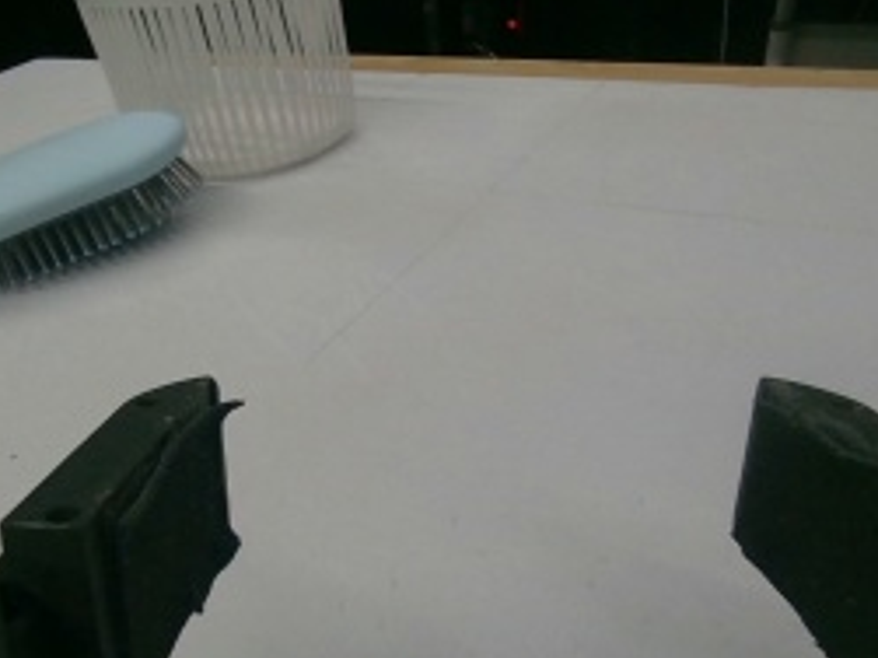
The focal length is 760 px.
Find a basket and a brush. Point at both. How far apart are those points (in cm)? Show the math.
Basket: pixel (225, 54), depth ~ 33.7 cm
Brush: pixel (82, 194), depth ~ 30.8 cm
Difference in the image plane ~ 8.7 cm
Depth difference = 33.7 - 30.8 = 2.9 cm
Total distance = sqrt(difference in the image plane**2 + depth difference**2) = sqrt(8.7**2 + 2.9**2) = 9.2 cm
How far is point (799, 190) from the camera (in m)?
0.295
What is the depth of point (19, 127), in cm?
50.6
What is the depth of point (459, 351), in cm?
24.0
